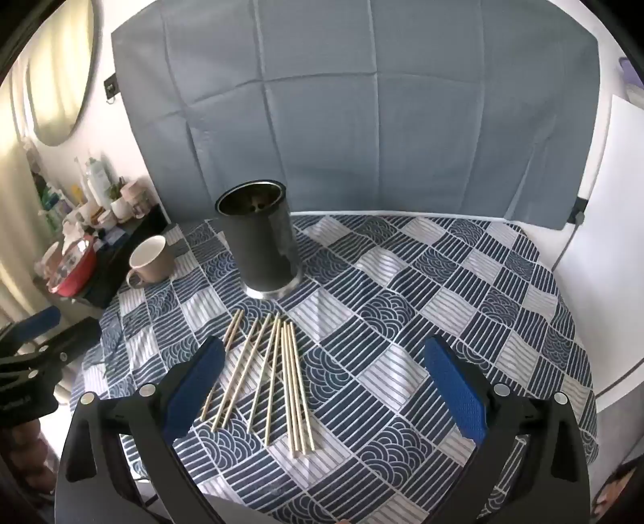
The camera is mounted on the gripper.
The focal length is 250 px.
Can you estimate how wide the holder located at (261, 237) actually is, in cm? 10.1 centimetres
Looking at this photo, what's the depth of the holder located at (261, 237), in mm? 333 millimetres
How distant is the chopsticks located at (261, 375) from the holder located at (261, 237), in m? 0.191 metres
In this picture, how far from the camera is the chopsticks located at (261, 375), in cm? 31.4 centimetres
